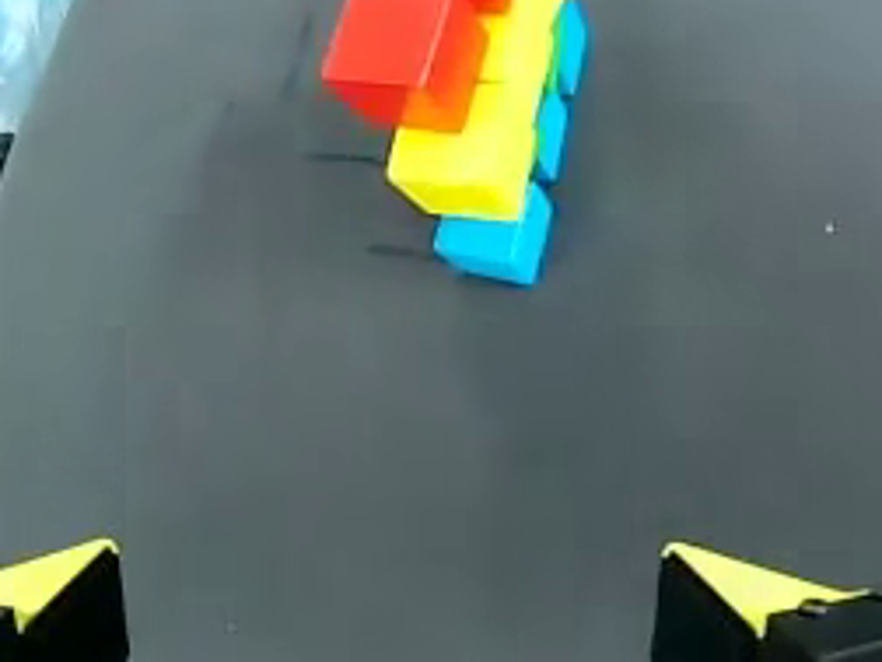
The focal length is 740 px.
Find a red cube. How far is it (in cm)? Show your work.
Position in the image: (400, 61)
Opposite edges: (338, 27), (478, 73)
Size in pixels = sqrt((478 - 338)**2 + (73 - 27)**2) = 147 px
Real size ~ 3.7 cm
Distance from the camera = focal length * real size / size in pixels = 740 * 3.7 / 147 = 18.6 cm
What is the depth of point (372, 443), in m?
0.279
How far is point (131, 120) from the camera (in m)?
0.385
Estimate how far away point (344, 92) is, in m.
0.184
